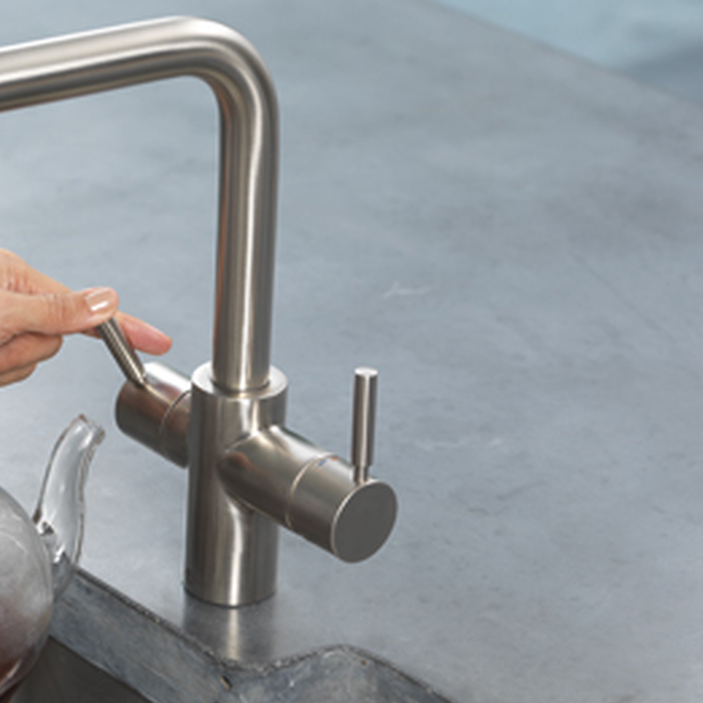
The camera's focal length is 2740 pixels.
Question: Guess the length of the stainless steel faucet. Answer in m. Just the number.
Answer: 0.30

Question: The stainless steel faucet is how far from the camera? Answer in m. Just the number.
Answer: 1.38

